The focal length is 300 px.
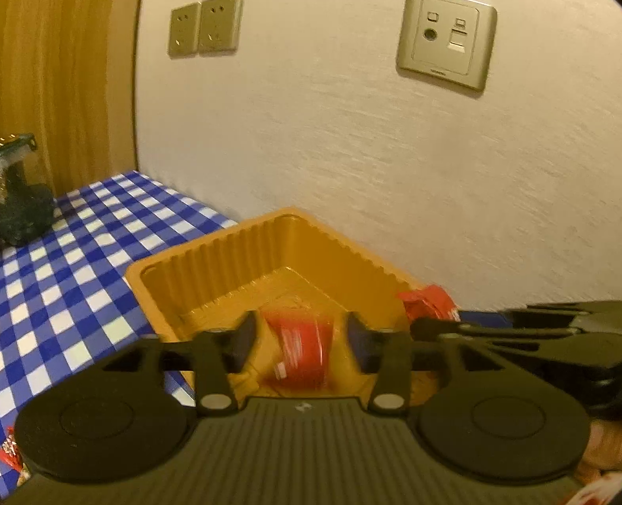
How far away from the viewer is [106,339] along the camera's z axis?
0.234 m

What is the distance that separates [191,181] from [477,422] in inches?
20.21

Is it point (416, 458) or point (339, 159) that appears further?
point (339, 159)

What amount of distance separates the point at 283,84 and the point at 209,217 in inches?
9.09

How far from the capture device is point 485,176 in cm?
23.1

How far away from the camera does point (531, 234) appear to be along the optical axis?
0.224 meters

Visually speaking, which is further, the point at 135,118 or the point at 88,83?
the point at 135,118

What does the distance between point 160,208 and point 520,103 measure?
1.659 feet

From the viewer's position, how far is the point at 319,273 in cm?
33.9

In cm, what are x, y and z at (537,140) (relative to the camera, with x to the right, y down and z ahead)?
(19.9, -9.5, 18.7)

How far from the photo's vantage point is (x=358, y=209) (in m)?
0.323

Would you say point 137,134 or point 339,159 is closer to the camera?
point 339,159

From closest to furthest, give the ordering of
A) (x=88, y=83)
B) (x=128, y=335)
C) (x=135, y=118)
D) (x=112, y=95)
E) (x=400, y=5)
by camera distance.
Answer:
(x=400, y=5) → (x=128, y=335) → (x=88, y=83) → (x=112, y=95) → (x=135, y=118)

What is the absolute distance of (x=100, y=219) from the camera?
1.287 ft

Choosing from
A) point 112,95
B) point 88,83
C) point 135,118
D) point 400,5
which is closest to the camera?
point 400,5

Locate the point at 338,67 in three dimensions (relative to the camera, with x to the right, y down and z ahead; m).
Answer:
(0.030, -0.189, 0.260)

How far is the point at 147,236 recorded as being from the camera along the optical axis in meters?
0.376

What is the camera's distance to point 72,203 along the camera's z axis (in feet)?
1.363

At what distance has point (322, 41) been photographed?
253 mm

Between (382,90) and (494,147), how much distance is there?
119 millimetres

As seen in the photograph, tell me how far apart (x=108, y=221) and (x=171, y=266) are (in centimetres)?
24.6

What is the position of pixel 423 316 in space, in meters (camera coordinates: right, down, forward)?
(0.074, 0.043, 0.183)
